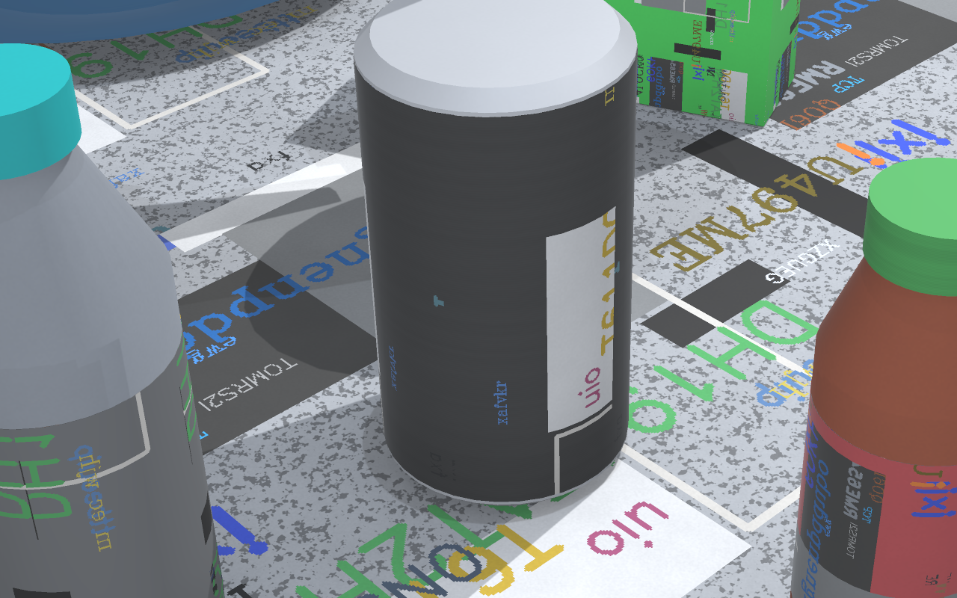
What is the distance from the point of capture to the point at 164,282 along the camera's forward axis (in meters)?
0.35

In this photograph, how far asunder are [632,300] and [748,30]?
11.9 centimetres

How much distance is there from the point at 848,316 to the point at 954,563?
6.0cm

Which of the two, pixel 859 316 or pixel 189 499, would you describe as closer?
pixel 859 316

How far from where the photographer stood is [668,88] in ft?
2.01

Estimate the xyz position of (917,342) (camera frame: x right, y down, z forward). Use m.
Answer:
(0.085, 0.009, 0.340)

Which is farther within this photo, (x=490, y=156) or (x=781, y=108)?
(x=781, y=108)

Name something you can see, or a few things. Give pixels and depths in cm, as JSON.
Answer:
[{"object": "can", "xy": [500, 239], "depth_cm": 39.9}]

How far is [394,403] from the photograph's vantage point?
0.45m

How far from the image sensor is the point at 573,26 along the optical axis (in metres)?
0.40

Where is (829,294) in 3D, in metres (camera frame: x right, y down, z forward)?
(0.105, -0.001, 0.524)

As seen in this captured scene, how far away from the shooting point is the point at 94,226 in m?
0.34

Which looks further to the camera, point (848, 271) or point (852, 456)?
point (848, 271)

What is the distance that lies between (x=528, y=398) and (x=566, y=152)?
0.223ft

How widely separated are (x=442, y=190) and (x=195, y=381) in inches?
5.34

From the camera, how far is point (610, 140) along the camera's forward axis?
398 millimetres

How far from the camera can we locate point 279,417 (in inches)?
19.06

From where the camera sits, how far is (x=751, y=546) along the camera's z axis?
17.20 inches
